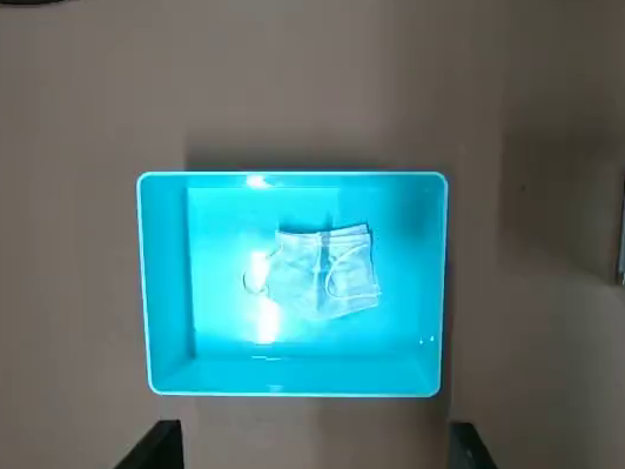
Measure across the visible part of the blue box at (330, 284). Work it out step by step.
Real span ~ 32.5 cm
Opposite edges: (141, 284), (445, 284)
Apparent span = 445 - 141 = 304 px
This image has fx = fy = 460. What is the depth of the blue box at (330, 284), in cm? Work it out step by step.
Distance = focal length * real span / apparent span = 460 * 32.5 / 304 = 49.2 cm
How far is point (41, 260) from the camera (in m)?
0.582
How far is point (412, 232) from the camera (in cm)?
57.2
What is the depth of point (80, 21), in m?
0.541
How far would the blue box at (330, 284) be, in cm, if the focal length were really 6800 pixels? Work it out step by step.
Distance = focal length * real span / apparent span = 6800 * 32.5 / 304 = 727.0 cm
